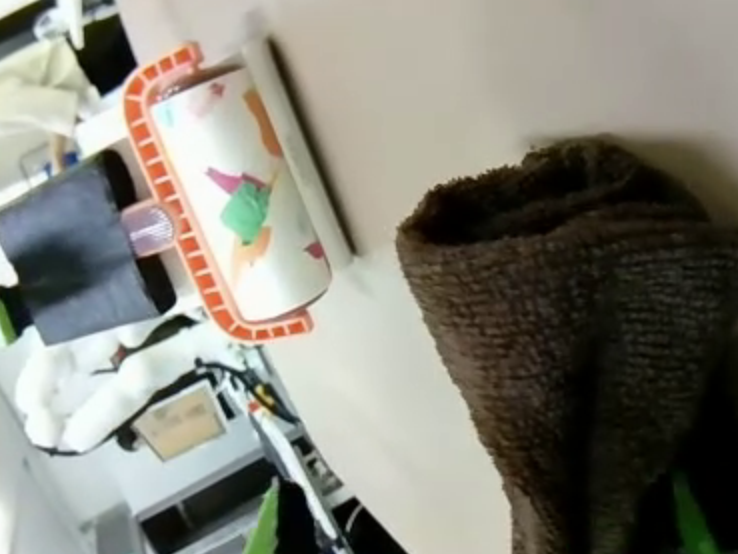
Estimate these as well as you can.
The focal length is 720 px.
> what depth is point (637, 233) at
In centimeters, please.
About 10.6 cm from the camera.
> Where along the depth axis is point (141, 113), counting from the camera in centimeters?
Its depth is about 30.5 cm.
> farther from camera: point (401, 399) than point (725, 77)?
Yes.
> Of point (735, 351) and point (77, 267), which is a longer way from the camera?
Point (77, 267).
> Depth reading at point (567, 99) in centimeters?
The camera is 14.8 cm from point (567, 99).
